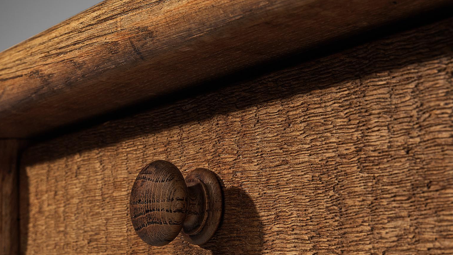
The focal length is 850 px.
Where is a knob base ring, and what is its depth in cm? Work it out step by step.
Position in the image: (208, 206)
Edges: (204, 243), (208, 169)
Span in pixels = sqrt((208 - 204)^2 + (243 - 169)^2) = 74 px
True span: about 3.2 cm
Depth = focal length * true span / span in pixels = 850 * 3.2 / 74 = 36.8 cm
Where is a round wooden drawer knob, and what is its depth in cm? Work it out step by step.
Position in the image: (175, 204)
Edges: (130, 201), (221, 207)
Span in pixels = sqrt((221 - 130)^2 + (207 - 201)^2) = 91 px
True span: about 3.8 cm
Depth = focal length * true span / span in pixels = 850 * 3.8 / 91 = 35.5 cm
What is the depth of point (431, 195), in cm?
31.4
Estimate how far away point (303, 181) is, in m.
0.34
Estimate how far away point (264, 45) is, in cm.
34.1
